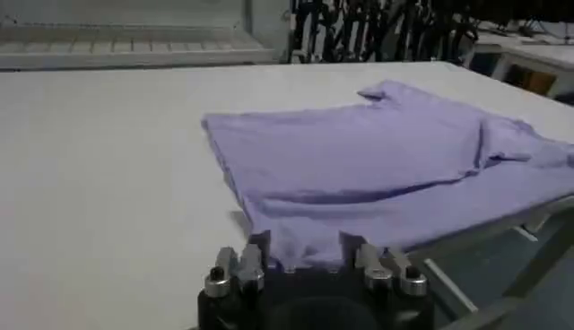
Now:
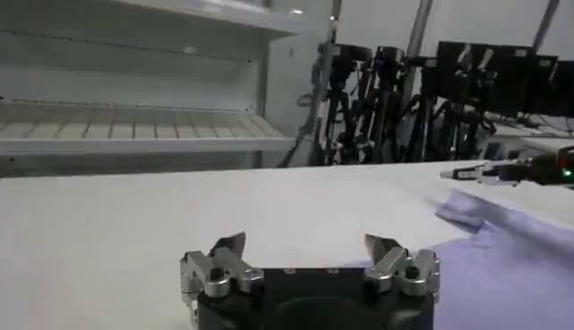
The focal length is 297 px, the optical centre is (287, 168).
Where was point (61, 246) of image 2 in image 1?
[90, 102]
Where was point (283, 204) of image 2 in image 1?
[240, 85]
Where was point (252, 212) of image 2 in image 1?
[215, 89]
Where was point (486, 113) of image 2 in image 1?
[482, 22]
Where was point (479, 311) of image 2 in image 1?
[345, 134]
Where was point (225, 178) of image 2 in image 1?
[200, 71]
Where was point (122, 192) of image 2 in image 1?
[124, 78]
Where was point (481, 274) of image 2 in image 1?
[363, 120]
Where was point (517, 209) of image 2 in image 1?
[432, 91]
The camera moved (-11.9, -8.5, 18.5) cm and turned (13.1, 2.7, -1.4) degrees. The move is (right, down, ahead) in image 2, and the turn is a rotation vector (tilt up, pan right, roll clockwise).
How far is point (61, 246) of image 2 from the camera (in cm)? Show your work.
In image 1: (90, 102)
Lens distortion: small
Corrected for the turn = (90, 102) rotated by (-13.1, -2.7, 1.4) degrees = (76, 165)
Disparity in y = 165 − 246 = -81 px
Pixels from centre = 165 − 168 = -3 px
Depth = (focal length × move down − pixels from centre × move ahead) / disparity = (297 × (-8.5) − (-3) × 18.5) / (-81) = (-2524.5 − (-55.5)) / (-81) = -2469 / (-81) = 30.5 cm
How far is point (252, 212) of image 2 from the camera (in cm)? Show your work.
In image 1: (215, 89)
Lens distortion: small
Corrected for the turn = (215, 89) rotated by (-13.1, -2.7, 1.4) degrees = (204, 156)
Disparity in y = 156 − 212 = -56 px
Pixels from centre = 156 − 168 = -12 px
Depth = (focal length × move down − pixels from centre × move ahead) / disparity = (297 × (-8.5) − (-12) × 18.5) / (-56) = (-2524.5 − (-222)) / (-56) = -2302.5 / (-56) = 41.1 cm
